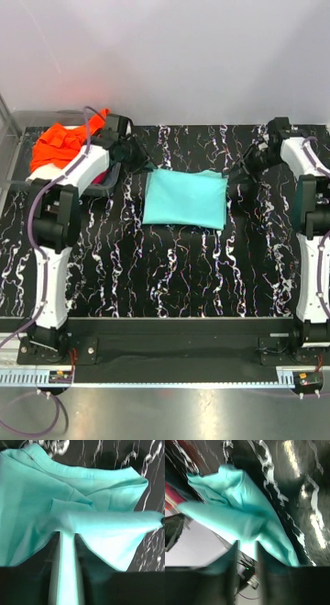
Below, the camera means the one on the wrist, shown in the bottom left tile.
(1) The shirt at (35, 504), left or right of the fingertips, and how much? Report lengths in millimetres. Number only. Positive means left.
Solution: 36
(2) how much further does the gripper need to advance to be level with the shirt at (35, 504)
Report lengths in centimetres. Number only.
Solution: 5.7
